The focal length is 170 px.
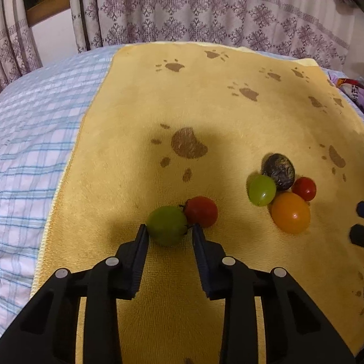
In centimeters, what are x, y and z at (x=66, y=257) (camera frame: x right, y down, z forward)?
(-9.7, 6.4, 11.0)

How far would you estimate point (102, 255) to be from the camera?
0.12 m

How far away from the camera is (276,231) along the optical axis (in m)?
0.14

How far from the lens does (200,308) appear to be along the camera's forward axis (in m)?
0.10

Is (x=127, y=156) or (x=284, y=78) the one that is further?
(x=284, y=78)

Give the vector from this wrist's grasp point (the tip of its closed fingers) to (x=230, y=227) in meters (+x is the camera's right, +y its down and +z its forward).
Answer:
(0.051, 0.002, 0.011)

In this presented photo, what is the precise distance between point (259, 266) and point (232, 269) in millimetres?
72

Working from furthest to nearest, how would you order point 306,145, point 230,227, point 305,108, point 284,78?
point 284,78
point 305,108
point 306,145
point 230,227

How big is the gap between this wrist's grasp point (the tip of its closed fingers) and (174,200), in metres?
0.03

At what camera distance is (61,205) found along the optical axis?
0.14m

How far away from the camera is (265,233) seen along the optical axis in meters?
0.14

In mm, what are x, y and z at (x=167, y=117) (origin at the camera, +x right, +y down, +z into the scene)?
(-17, -79, 200)

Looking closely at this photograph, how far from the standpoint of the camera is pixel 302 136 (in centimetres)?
21.3

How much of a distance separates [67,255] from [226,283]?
0.13m

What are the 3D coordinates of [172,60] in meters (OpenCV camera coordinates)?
(-0.016, -0.263, 0.306)

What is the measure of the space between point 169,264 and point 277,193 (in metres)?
0.13

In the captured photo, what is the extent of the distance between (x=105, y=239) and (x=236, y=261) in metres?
0.10

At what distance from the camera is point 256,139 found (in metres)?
0.20

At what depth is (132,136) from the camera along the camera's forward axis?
7.08 inches

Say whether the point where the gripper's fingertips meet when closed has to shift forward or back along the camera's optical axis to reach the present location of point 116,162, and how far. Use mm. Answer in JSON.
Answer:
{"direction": "forward", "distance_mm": 33}

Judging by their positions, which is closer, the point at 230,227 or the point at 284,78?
the point at 230,227

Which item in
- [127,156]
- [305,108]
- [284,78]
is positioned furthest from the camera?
[284,78]

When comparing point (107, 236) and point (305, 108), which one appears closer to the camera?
point (107, 236)

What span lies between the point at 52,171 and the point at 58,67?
41.3 centimetres

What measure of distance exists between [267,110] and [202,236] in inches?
9.27

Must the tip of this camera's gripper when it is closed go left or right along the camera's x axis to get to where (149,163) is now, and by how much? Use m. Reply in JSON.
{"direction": "left", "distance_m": 0.023}

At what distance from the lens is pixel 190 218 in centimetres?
12.9
